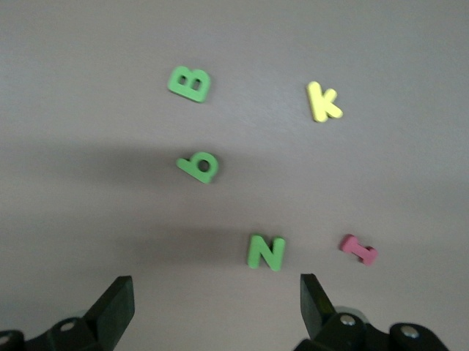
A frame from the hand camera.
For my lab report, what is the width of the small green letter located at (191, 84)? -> 22 mm
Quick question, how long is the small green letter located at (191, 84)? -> 32 mm
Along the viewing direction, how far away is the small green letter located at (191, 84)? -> 231 mm
